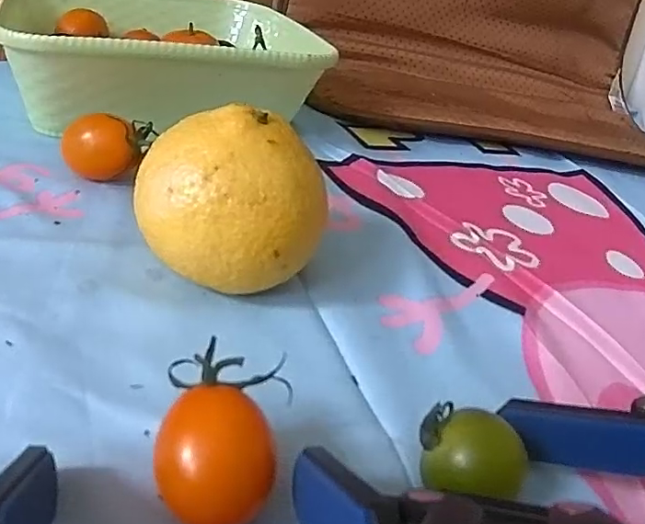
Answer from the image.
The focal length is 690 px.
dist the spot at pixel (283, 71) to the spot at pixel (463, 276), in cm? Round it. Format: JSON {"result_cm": 13}
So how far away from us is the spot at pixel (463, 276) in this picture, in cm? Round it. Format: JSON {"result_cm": 28}
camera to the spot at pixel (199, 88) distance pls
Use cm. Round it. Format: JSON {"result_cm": 30}
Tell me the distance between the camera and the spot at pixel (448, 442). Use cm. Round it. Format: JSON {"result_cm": 17}
